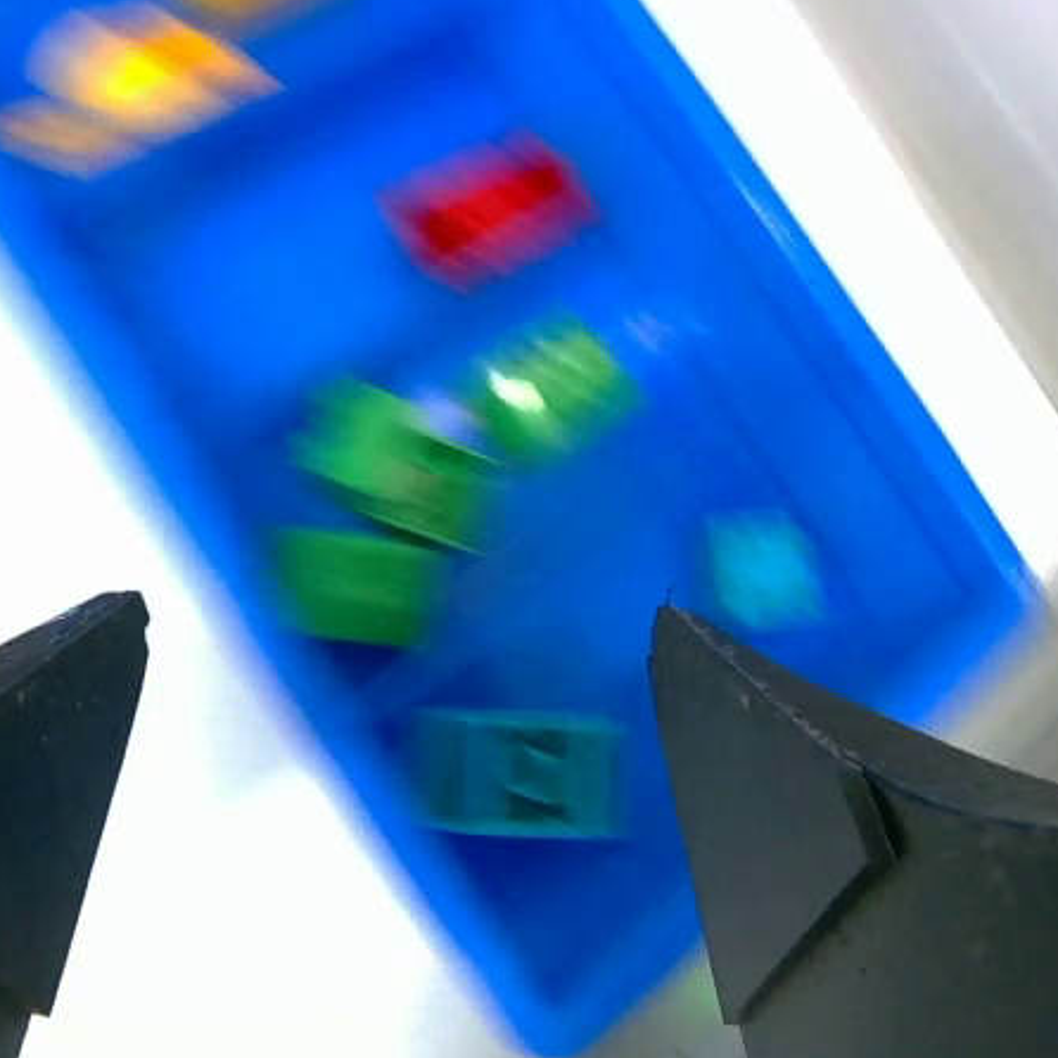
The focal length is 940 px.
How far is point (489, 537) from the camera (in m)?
0.32
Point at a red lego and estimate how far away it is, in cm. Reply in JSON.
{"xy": [489, 209], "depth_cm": 31.5}
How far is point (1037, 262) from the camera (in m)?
0.41
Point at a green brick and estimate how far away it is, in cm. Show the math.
Location: (359, 589)
Opposite edges: (353, 642), (363, 535)
Apparent size = √((363 − 353)² + (642 − 535)²) = 107 px
True size ≈ 3.2 cm
Distance = focal length × true size / apparent size = 940 × 3.2 / 107 = 28.1 cm
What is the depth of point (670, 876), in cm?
24.3
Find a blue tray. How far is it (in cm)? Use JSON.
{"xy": [226, 273], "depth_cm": 31.0}
